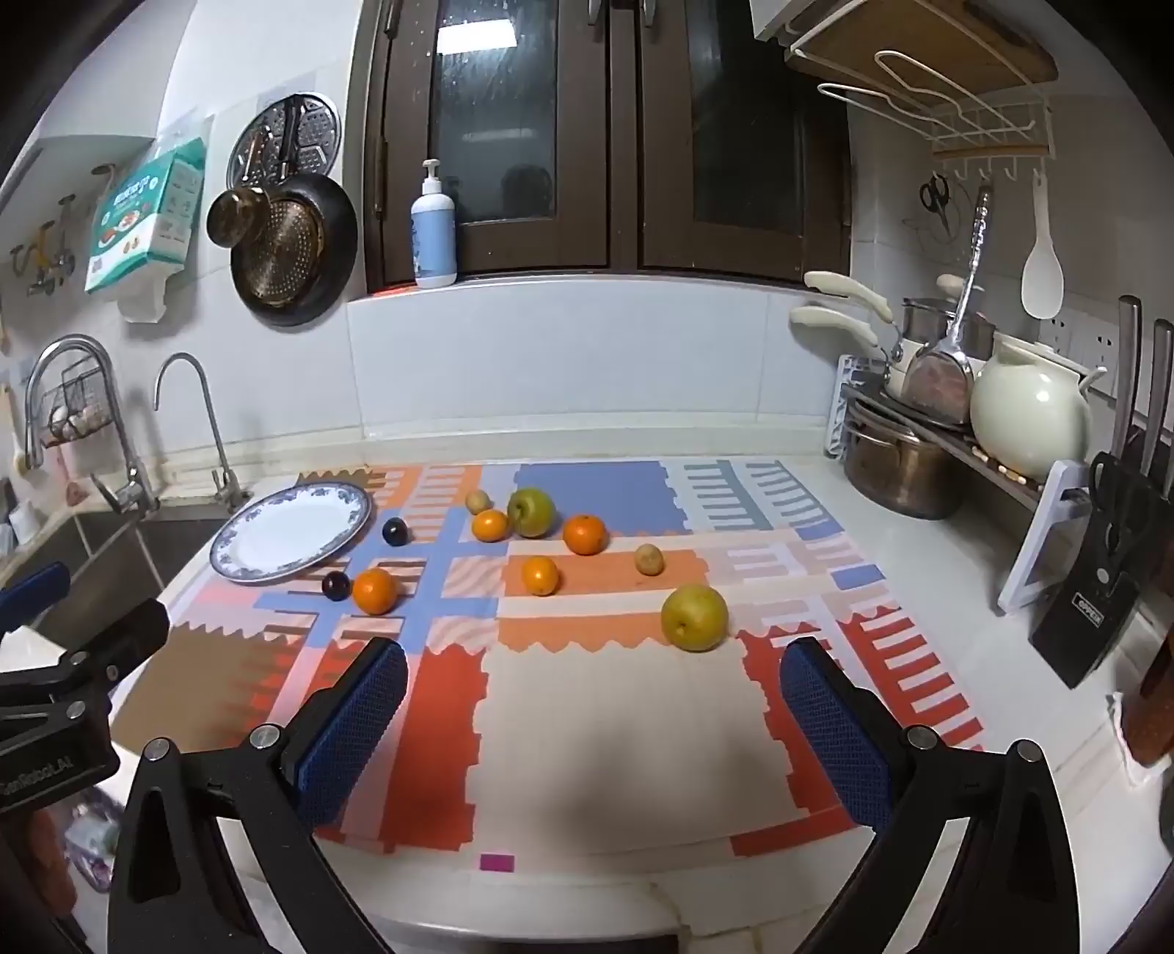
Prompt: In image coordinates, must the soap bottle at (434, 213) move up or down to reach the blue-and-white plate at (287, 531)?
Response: down

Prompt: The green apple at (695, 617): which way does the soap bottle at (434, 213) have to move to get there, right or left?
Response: right

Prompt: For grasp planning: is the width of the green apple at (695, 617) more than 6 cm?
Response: no

